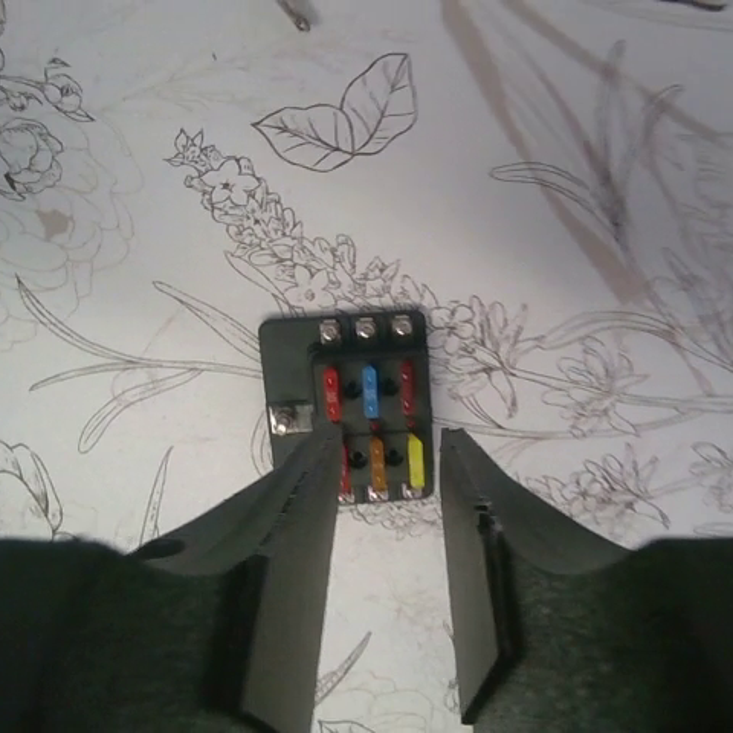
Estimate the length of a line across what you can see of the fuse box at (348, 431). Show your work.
Real size ≈ 8.0 cm
Opposite edges: (341, 315), (353, 503)
Size in the image = √((353 - 341)² + (503 - 315)²) = 188 px
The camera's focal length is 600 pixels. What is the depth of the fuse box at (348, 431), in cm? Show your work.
Distance = focal length · real size / size in the image = 600 · 8.0 / 188 = 25.5 cm
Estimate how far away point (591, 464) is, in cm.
27.7
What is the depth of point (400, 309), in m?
0.26
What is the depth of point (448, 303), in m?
0.26
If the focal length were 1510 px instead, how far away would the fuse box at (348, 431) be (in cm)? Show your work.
Distance = focal length · real size / size in the image = 1510 · 8.0 / 188 = 64.3 cm
